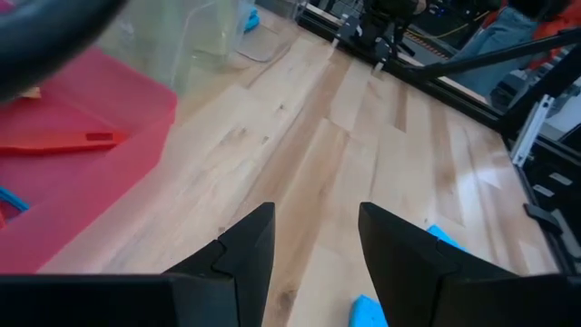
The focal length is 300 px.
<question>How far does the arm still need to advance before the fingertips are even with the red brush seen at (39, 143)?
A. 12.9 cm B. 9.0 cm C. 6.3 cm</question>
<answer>A</answer>
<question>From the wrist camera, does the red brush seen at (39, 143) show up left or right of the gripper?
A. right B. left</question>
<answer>B</answer>
